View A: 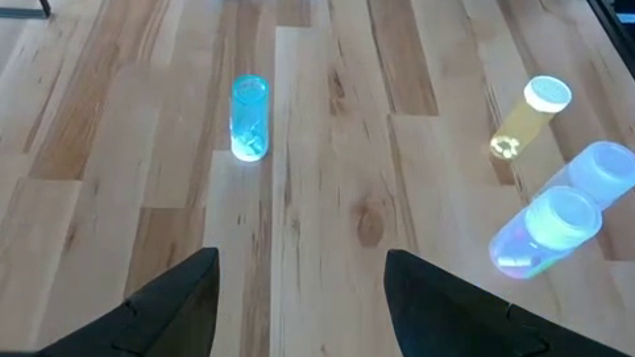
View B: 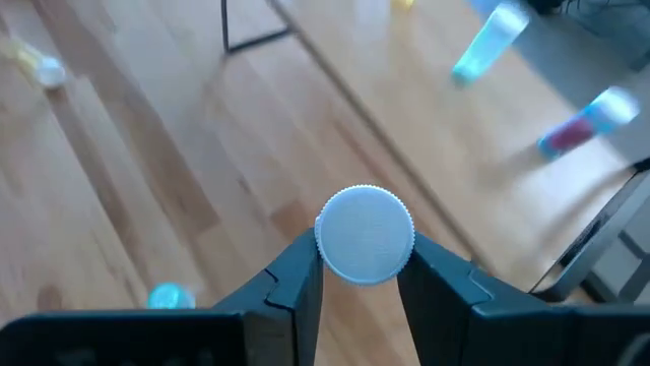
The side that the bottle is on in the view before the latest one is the right.
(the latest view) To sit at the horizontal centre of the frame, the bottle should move left.
